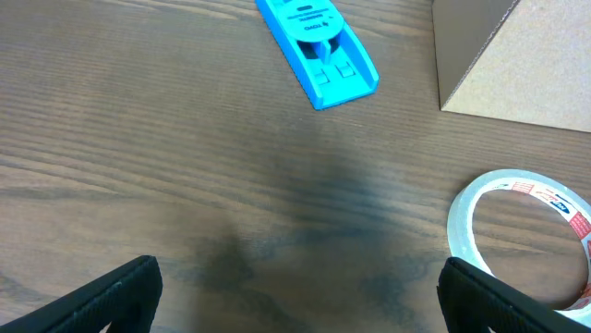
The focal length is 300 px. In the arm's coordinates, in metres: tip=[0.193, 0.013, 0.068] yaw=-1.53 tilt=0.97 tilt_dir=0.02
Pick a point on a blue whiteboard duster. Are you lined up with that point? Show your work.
Blue whiteboard duster: pixel (333, 67)
Going straight down, the gripper lands at: (290, 298)
Gap right in the image ≈ 0.031 m
Gap up in the image ≈ 0.166 m
Image right, in the arm's axes = (cos(yaw), sin(yaw)) = (cos(-1.53), sin(-1.53)) = (0.041, -0.999)
Image up, in the arm's axes = (-sin(yaw), cos(yaw)) = (0.999, 0.041)
Move = gap right · image right + gap up · image up = 0.031 · (0.041, -0.999) + 0.166 · (0.999, 0.041) = (0.167, -0.024) m
Goal = tip + move = (0.193, 0.013) + (0.167, -0.024) = (0.360, -0.011) m
Length of the move = √(0.167² + (-0.024)²) = 0.169 m
Lined up (within 0.02 m)? 0.169 ≥ 0.02, so no
